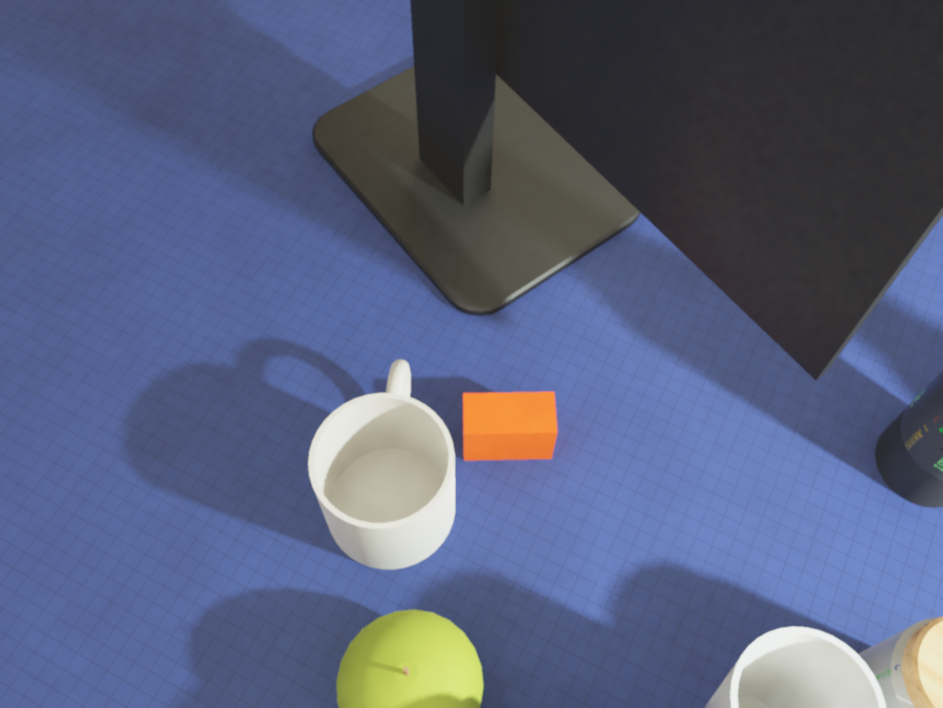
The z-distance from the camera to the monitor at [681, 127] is 46.0 cm.
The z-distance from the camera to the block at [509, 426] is 55.6 cm.
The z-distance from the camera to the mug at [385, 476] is 57.9 cm.
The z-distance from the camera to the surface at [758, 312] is 49.1 cm.
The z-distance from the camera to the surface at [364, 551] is 53.0 cm.
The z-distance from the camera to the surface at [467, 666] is 47.2 cm.
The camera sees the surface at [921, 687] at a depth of 42.4 cm.
